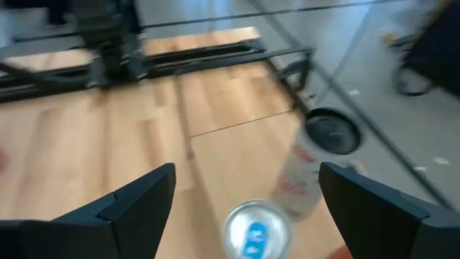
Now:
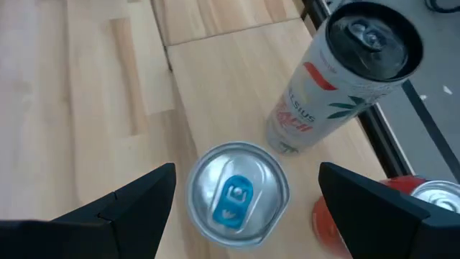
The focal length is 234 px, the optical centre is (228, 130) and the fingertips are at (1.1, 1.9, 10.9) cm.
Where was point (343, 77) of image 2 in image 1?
[319, 153]
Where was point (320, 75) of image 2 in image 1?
[305, 152]
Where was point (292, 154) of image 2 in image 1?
[297, 218]
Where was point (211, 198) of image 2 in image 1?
[239, 240]
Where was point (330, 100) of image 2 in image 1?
[313, 169]
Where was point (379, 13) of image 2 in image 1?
[333, 114]
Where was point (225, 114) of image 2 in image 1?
[237, 188]
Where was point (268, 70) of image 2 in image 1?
[269, 151]
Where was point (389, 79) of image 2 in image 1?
[346, 152]
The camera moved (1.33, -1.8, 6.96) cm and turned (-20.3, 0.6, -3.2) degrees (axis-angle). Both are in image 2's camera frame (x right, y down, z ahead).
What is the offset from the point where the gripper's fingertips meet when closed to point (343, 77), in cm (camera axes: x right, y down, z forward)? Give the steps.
Same point in image 1: (319, 153)
Lens distortion: small
Without the rotation = (319, 153) rotated by (20.3, -0.6, 3.2) degrees = (319, 74)
Shift in x = 319 − 343 = -24 px
Pixels from centre = 319 − 228 = 91 px
Depth = (focal length × move right − pixels from centre × move ahead) / shift = (234 × 1.33 − 91 × 6.96) / (-24) = (311.22 − 633.36) / (-24) = -322.14 / (-24) = 13.4 cm
Right of the camera = (x − centre x) × depth / focal length = (343 − 228) × 13.4 / 234 = 6.6 cm
Down from the camera = (y − centre y) × depth / focal length = (77 − 130) × 13.4 / 234 = -3.0 cm
Offset = (right, down, depth) − fingertips = (6.6, -3.0, 13.4) − (1.1, 1.9, 10.9) = (5.5, -4.9, 2.5) cm
Is that point where the fingertips would close? no
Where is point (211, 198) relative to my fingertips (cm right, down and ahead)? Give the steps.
Same point in image 1: (239, 240)
Lens distortion: small
Without the rotation = (239, 240) rotated by (20.3, -0.6, 3.2) degrees = (232, 150)
Shift in y = 150 − 198 = -48 px
Pixels from centre = 150 − 130 = 20 px
Depth = (focal length × move down − pixels from centre × move ahead) / shift = (234 × (-1.8) − 20 × 6.96) / (-48) = (-421.2 − 139.2) / (-48) = -560.4 / (-48) = 11.7 cm
Right of the camera = (x − centre x) × depth / focal length = (211 − 228) × 11.7 / 234 = -0.8 cm
Down from the camera = (y − centre y) × depth / focal length = (198 − 130) × 11.7 / 234 = 3.4 cm
Offset = (right, down, depth) − fingertips = (-0.8, 3.4, 11.7) − (1.1, 1.9, 10.9) = (-1.9, 1.5, 0.8) cm
Is that point where the fingertips would close? maybe
